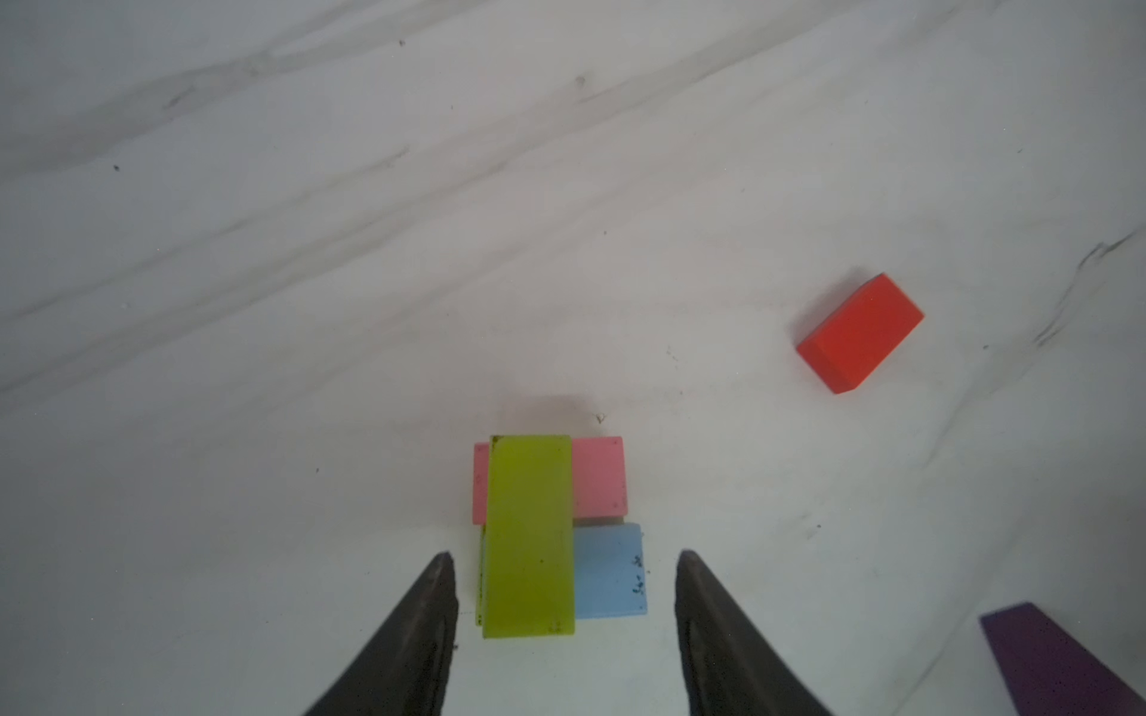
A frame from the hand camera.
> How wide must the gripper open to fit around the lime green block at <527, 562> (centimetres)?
Something like 3.1 cm.
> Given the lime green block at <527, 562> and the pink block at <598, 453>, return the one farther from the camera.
That's the pink block.
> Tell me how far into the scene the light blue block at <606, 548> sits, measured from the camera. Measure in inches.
6.0 in, roughly.
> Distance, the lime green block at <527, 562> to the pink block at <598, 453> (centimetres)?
My estimate is 4.7 cm.
